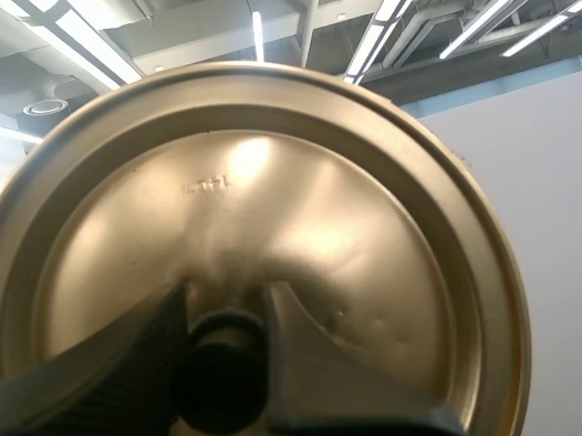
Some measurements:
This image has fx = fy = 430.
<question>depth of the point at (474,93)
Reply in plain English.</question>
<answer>It's 17.1 ft away.</answer>
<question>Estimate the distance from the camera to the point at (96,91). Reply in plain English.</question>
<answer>The camera is 11.9 ft from the point at (96,91).</answer>
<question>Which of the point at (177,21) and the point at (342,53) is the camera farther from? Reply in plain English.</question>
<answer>The point at (342,53), by depth.</answer>
